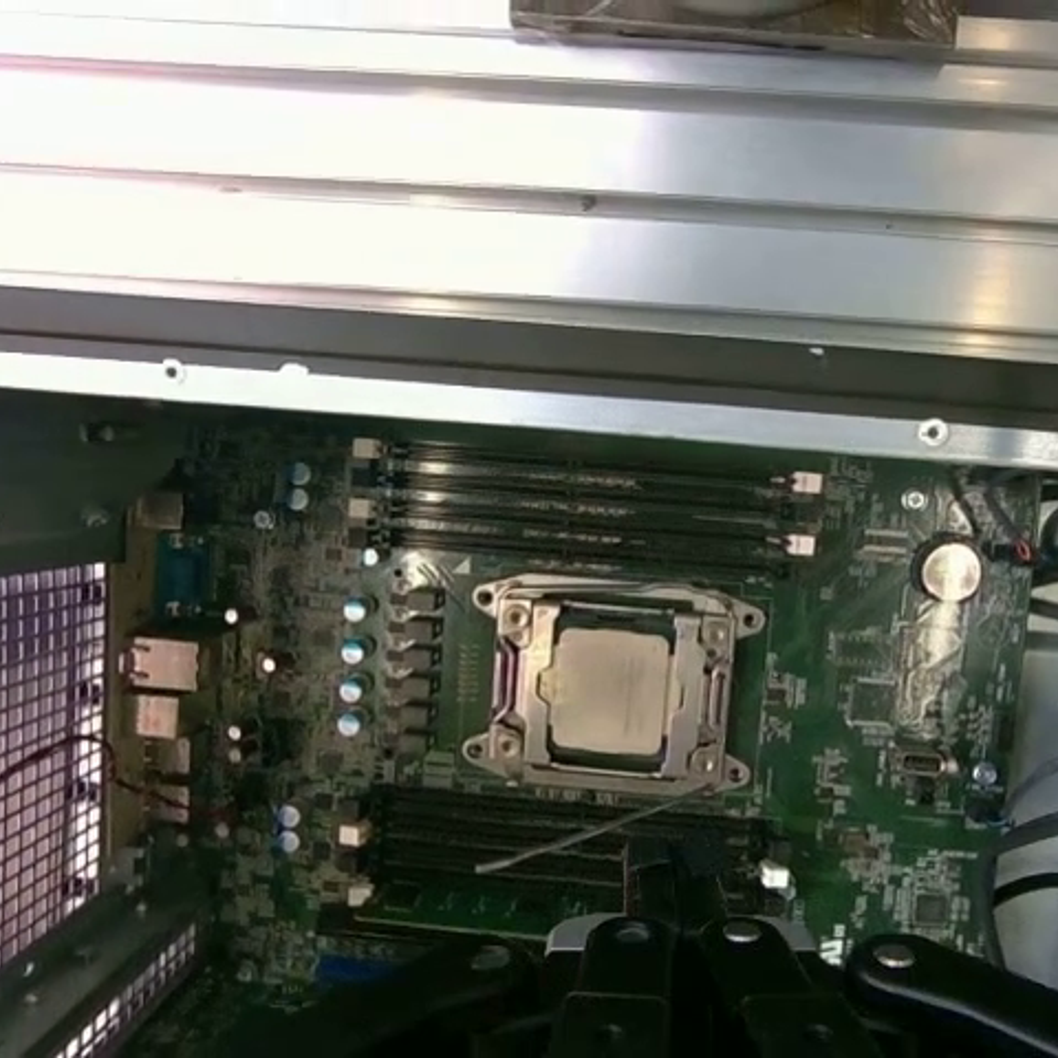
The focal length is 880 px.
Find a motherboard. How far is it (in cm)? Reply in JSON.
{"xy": [477, 644], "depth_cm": 31.6}
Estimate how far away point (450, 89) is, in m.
0.324
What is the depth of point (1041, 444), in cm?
15.5
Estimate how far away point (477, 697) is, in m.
0.318
